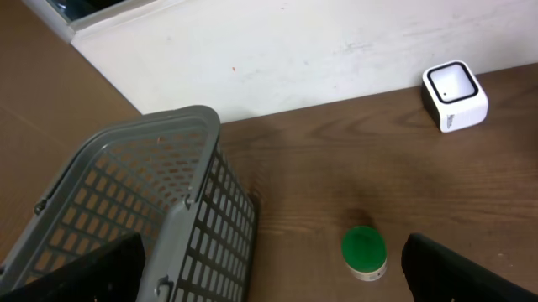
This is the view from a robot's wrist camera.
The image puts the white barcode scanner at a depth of 53 cm.
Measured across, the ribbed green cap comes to 6 cm.
